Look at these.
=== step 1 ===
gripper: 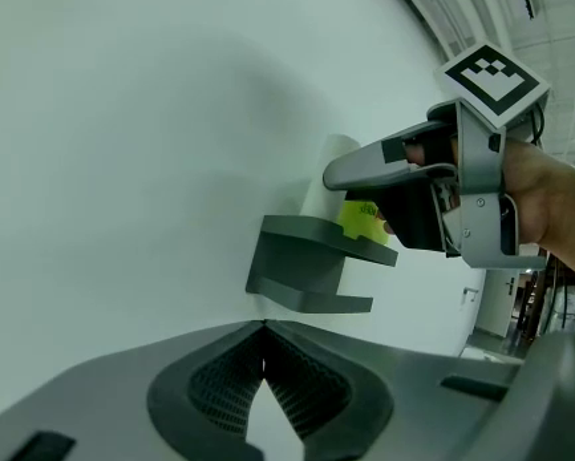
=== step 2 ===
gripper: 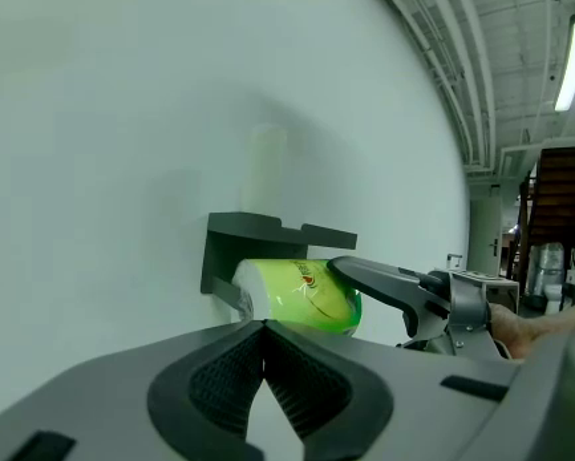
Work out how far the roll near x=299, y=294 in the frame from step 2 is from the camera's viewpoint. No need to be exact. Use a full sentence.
The camera sees the roll near x=299, y=294 in the frame from step 2 at a depth of 16 centimetres.

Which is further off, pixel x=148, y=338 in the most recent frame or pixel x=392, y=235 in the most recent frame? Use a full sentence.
Of the two, pixel x=148, y=338 in the most recent frame and pixel x=392, y=235 in the most recent frame, the farther is pixel x=392, y=235 in the most recent frame.

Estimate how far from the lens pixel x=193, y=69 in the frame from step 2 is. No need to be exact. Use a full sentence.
The depth of pixel x=193, y=69 in the frame from step 2 is 19 centimetres.

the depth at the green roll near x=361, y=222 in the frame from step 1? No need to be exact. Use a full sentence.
The z-distance from the camera to the green roll near x=361, y=222 in the frame from step 1 is 23 centimetres.

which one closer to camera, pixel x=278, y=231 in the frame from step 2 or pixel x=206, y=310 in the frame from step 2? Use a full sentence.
Comparing how far pixel x=278, y=231 in the frame from step 2 and pixel x=206, y=310 in the frame from step 2 are from the camera, the nearer is pixel x=278, y=231 in the frame from step 2.

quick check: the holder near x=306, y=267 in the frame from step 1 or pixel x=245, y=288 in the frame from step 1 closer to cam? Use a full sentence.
Comparing the holder near x=306, y=267 in the frame from step 1 with pixel x=245, y=288 in the frame from step 1, the nearer to the camera is pixel x=245, y=288 in the frame from step 1.

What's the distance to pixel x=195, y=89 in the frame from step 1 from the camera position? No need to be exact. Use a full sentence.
By my estimate, pixel x=195, y=89 in the frame from step 1 is 17 centimetres from the camera.

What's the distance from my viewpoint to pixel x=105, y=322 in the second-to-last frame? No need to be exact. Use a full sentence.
Pixel x=105, y=322 in the second-to-last frame appears at a camera distance of 14 centimetres.

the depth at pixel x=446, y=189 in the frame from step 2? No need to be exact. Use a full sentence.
The camera sees pixel x=446, y=189 in the frame from step 2 at a depth of 118 centimetres.

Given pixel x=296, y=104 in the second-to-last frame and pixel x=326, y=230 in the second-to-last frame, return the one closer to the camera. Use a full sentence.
Of pixel x=296, y=104 in the second-to-last frame and pixel x=326, y=230 in the second-to-last frame, the shallower in depth is pixel x=326, y=230 in the second-to-last frame.

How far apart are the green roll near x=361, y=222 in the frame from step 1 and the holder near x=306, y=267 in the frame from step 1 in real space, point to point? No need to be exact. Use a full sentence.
The green roll near x=361, y=222 in the frame from step 1 and the holder near x=306, y=267 in the frame from step 1 sit about 10 centimetres from each other.

